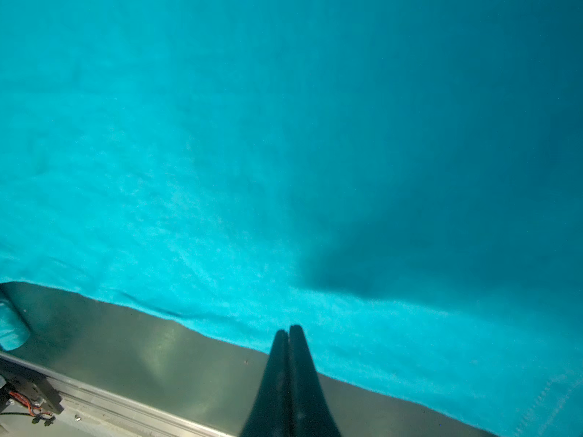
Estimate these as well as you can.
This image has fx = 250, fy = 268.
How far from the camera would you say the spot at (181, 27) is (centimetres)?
7.3 centimetres.
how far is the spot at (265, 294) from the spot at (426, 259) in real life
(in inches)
2.8 inches.
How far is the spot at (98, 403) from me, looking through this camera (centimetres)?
28.3 centimetres.
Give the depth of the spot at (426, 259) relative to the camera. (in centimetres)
9.1 centimetres.
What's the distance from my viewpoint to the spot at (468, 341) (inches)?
4.0 inches.
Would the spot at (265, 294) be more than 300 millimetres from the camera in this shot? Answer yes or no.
No.
